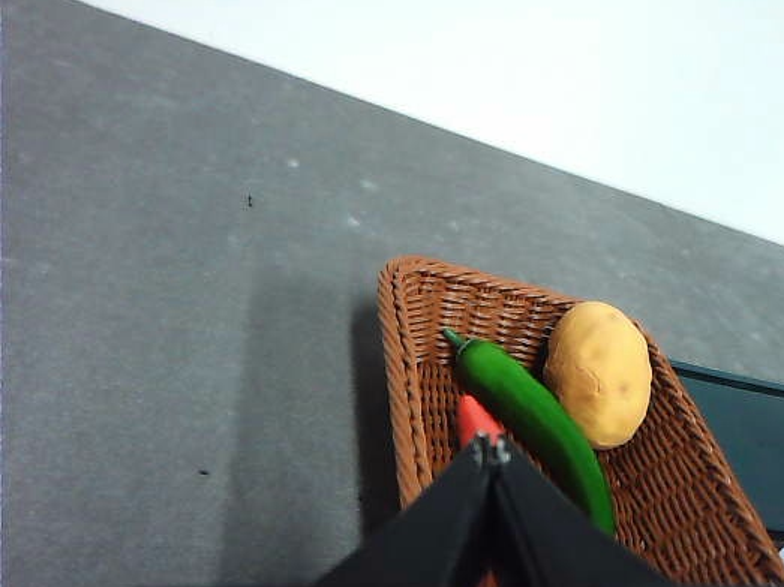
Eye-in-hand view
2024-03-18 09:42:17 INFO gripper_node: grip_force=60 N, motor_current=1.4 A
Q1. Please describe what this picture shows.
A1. The picture shows a brown wicker basket on a grey surface, holding a long green pepper, a yellowish potato-like item and a red object, with the dark tips of a gripper in the foreground.

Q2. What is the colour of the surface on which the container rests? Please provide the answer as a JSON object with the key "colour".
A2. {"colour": "grey"}

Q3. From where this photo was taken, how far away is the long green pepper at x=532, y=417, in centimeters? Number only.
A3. 38.1

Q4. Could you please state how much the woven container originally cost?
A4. The photograph does not reveal what the container cost.

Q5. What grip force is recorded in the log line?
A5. 60 N

